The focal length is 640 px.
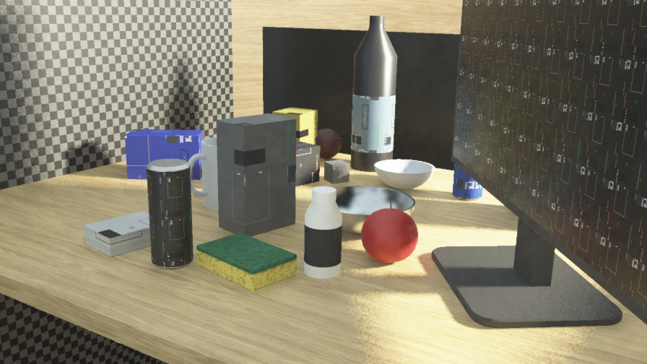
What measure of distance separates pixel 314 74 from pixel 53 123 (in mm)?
688

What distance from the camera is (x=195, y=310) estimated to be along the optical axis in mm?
708

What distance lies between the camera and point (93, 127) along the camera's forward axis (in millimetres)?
1296

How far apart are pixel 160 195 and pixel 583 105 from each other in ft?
1.599

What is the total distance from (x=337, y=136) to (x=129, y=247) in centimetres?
64.3

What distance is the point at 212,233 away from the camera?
0.948m

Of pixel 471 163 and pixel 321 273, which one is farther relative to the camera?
pixel 471 163

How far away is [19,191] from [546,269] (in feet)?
2.940

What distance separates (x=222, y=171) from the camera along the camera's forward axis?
0.942 meters

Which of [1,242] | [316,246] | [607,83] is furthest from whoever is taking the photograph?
[1,242]

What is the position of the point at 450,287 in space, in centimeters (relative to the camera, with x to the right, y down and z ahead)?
(15.3, 12.8, 77.8)

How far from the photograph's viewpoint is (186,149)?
1221 millimetres

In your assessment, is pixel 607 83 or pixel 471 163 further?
pixel 471 163

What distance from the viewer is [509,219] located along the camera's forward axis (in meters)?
1.040

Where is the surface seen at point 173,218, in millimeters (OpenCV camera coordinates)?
(-185, 45, 795)

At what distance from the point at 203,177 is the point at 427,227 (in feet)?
1.219

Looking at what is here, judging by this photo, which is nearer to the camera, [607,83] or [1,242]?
[607,83]

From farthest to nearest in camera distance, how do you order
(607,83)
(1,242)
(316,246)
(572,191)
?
(1,242) → (316,246) → (572,191) → (607,83)

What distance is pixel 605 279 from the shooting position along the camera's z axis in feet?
1.880

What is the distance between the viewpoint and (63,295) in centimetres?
73.7

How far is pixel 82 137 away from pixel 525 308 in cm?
93.2

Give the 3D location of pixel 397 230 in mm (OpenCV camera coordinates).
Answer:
(94, 61, 816)

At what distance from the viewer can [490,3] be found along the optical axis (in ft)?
2.836
